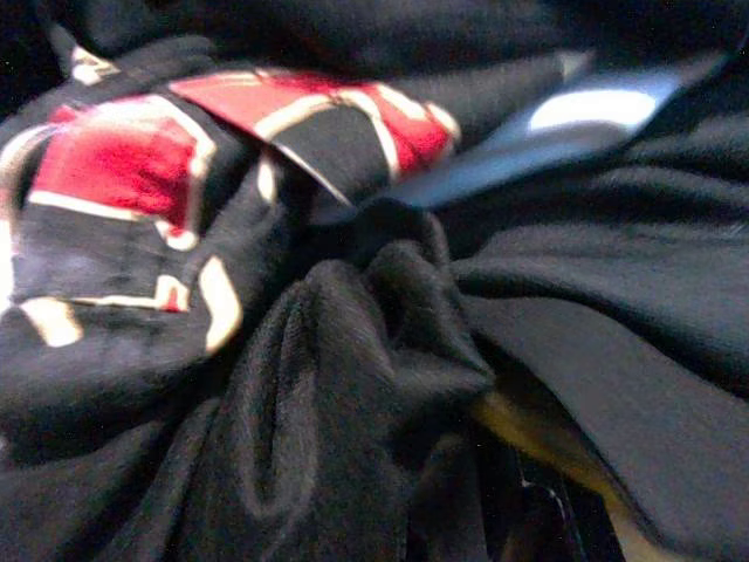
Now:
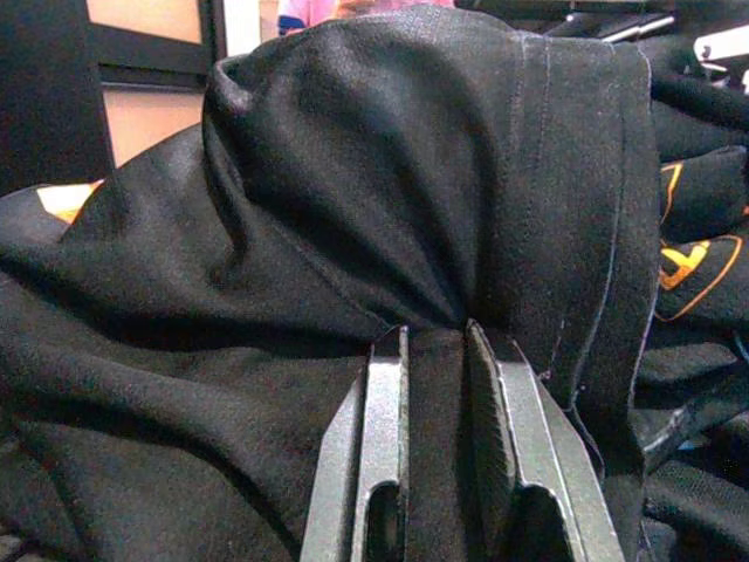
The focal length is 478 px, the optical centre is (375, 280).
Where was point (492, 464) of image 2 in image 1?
on the gripper
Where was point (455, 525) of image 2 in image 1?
out of view
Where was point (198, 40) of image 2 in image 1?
out of view
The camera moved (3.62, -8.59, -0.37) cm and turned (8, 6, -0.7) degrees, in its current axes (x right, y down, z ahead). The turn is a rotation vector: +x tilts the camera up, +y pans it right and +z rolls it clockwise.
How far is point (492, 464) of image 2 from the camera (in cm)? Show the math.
Same point in image 1: it moves with the camera, so can't triangulate
Depth ≈ 7.5 cm
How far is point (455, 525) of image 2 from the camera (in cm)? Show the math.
Same point in image 1: out of view, so can't triangulate
Depth ≈ 8.0 cm
